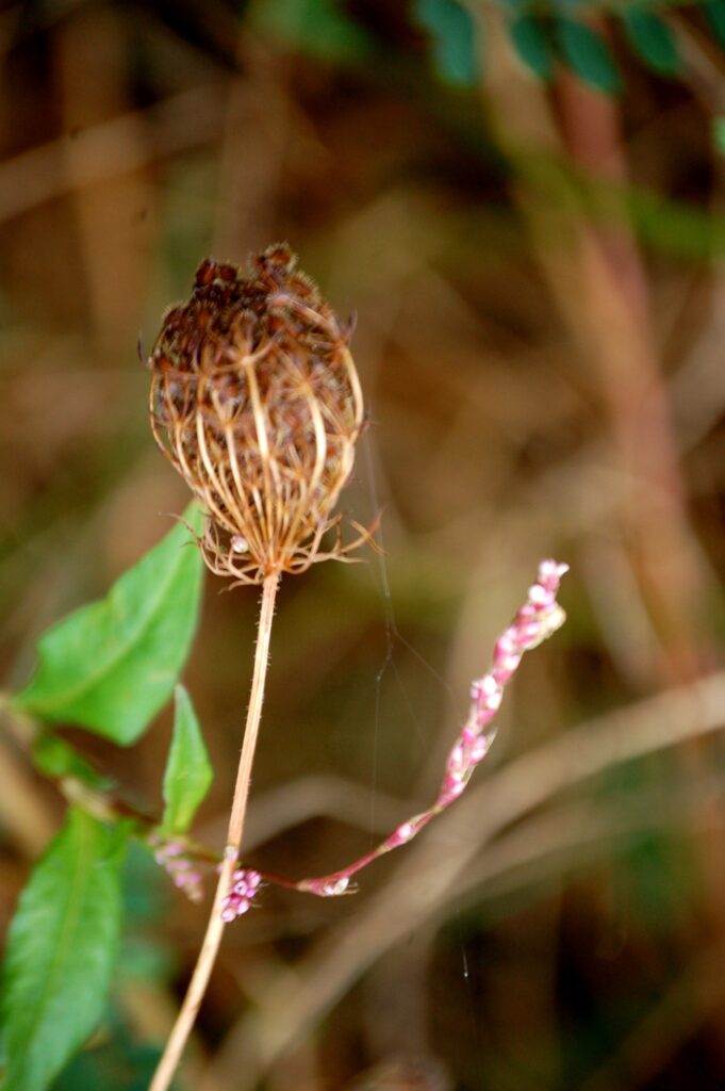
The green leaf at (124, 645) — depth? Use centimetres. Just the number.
26.7

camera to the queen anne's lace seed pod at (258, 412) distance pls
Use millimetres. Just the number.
219

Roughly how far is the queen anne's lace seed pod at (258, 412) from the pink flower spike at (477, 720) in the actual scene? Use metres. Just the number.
0.049

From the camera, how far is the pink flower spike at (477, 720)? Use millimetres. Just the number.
221

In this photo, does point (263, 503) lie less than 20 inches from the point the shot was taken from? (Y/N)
Y

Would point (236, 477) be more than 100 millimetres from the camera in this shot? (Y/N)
Y

